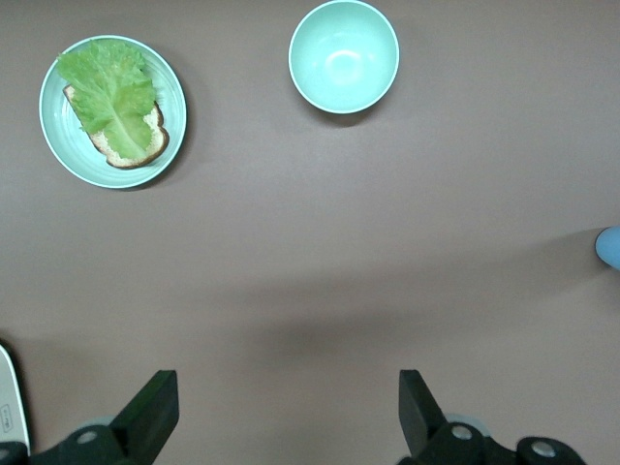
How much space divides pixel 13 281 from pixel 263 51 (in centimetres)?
49.2

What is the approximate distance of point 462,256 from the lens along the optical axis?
1.730ft

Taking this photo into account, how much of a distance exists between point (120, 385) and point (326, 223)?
0.40 meters

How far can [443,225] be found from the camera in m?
0.52

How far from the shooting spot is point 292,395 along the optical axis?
1.826 feet

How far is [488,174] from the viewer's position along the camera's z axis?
514 millimetres

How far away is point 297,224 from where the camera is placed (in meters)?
0.53

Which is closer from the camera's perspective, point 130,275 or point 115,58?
point 115,58

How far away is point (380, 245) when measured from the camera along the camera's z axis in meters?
0.53

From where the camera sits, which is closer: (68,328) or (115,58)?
(115,58)

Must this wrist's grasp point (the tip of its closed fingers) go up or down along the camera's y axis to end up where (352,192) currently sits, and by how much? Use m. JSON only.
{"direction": "up", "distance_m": 0.124}

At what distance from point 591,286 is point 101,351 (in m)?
0.72

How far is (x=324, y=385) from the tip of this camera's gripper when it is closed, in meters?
0.42

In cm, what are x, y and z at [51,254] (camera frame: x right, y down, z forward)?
(-38.1, 2.6, 54.3)

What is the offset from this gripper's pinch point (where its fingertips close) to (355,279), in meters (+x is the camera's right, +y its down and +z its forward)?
(0.070, -0.002, 0.371)

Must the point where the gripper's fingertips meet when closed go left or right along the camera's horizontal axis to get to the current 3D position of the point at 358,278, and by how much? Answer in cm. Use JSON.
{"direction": "right", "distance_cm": 7.6}

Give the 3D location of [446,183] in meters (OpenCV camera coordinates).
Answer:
(0.184, -0.073, 0.517)

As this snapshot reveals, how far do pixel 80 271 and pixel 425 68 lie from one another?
56.5 cm

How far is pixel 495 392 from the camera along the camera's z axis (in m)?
0.55

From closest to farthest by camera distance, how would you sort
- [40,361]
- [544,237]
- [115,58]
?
[115,58], [544,237], [40,361]

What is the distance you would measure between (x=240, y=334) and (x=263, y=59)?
387mm

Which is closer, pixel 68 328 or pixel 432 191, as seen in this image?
pixel 432 191

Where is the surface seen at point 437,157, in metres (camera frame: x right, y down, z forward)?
(0.171, -0.109, 0.514)

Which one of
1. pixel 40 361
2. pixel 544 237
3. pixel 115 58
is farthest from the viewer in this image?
pixel 40 361

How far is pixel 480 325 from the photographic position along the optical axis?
0.54m

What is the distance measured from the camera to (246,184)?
52.4cm

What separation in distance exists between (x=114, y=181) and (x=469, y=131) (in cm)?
49.1
